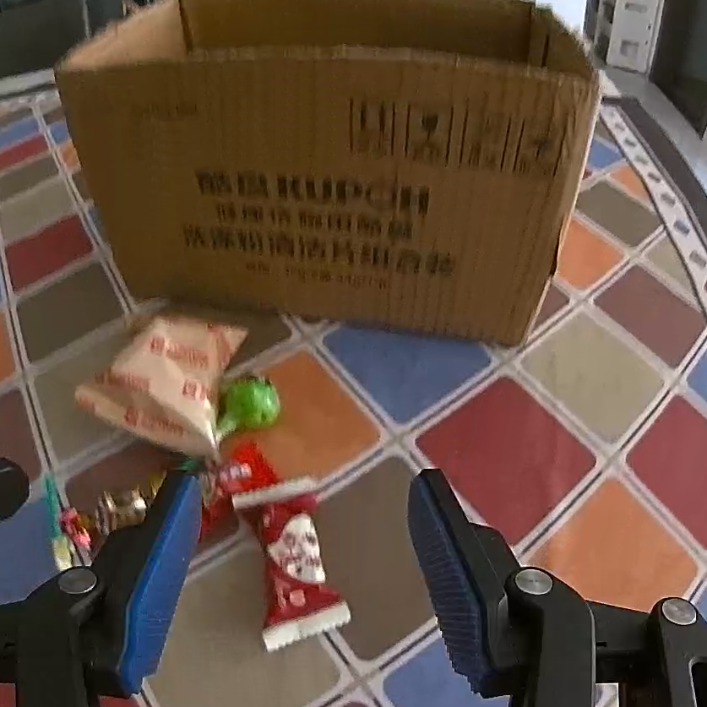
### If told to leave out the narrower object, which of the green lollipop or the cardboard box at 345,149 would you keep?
The cardboard box.

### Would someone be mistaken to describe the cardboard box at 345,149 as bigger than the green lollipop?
No.

